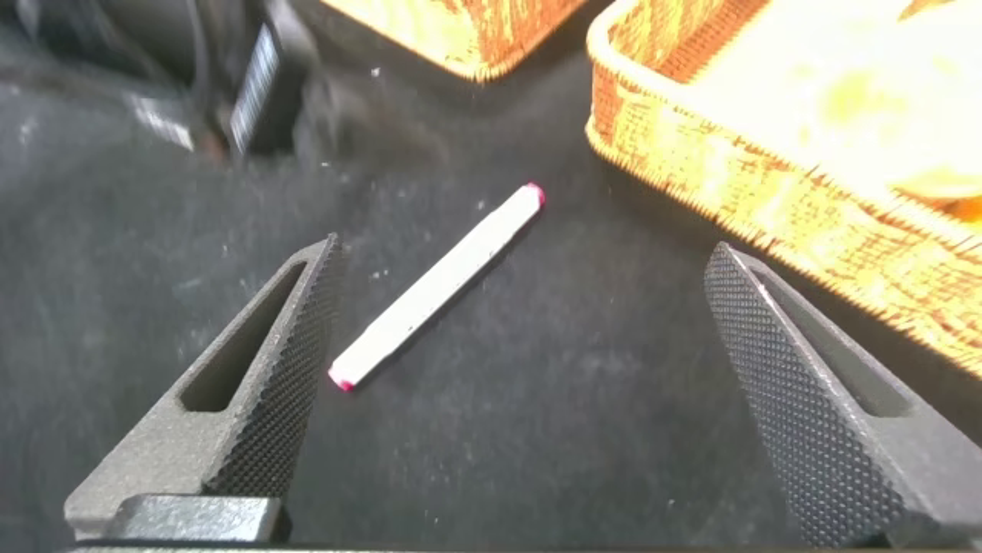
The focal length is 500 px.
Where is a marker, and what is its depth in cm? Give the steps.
Position in the image: (476, 251)
Opposite edges: (336, 381), (539, 189)
Size in pixels = √((539 - 336)² + (381 - 189)²) = 279 px
Physical size ≈ 15.0 cm
Depth = focal length × physical size / size in pixels = 500 × 15.0 / 279 = 26.9 cm
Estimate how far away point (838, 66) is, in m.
0.234
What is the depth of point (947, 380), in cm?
21.4
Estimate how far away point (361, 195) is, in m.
0.317
